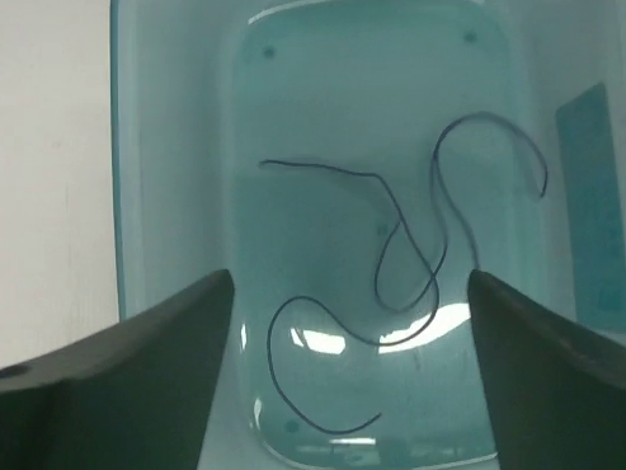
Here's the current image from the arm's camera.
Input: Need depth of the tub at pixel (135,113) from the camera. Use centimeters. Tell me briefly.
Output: The camera is separated from the tub at pixel (135,113) by 25.2 cm.
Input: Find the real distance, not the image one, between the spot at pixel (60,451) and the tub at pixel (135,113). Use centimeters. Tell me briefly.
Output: Straight-line distance, the spot at pixel (60,451) to the tub at pixel (135,113): 21.1 cm.
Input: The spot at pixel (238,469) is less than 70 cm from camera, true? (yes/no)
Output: Yes
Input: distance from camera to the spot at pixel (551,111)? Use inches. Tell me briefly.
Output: The estimated depth of the spot at pixel (551,111) from the camera is 11.5 in.
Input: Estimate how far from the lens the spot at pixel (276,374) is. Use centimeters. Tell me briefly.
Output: From the viewpoint of this photo, the spot at pixel (276,374) is 31.0 cm away.
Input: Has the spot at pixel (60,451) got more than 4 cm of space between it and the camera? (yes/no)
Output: Yes
